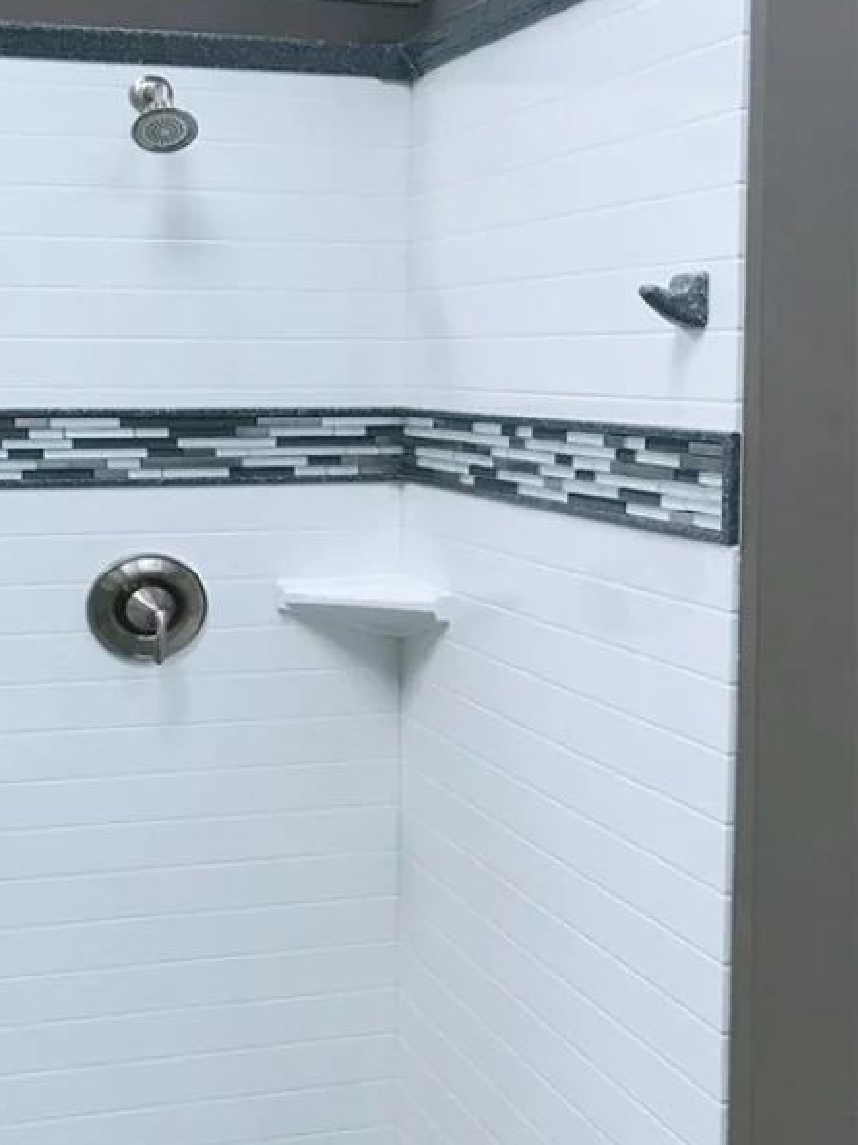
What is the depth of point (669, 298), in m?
1.734
